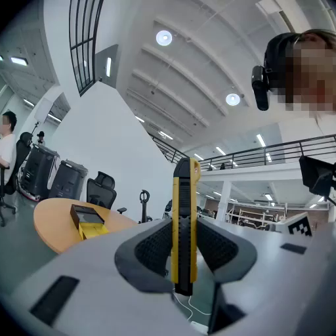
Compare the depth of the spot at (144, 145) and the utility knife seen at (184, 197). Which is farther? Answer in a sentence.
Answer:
For the spot at (144, 145) versus the utility knife seen at (184, 197), the deeper object is the spot at (144, 145).
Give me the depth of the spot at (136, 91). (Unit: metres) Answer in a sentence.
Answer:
The camera is separated from the spot at (136, 91) by 5.37 m.
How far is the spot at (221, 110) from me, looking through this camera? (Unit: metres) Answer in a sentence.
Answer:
The range from the camera to the spot at (221, 110) is 4.38 m.
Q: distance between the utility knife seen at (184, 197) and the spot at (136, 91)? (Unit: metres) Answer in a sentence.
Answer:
The straight-line distance between the utility knife seen at (184, 197) and the spot at (136, 91) is 7.51 m.
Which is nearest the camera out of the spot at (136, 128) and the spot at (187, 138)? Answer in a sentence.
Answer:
Of the spot at (136, 128) and the spot at (187, 138), the lower depth value goes to the spot at (136, 128).
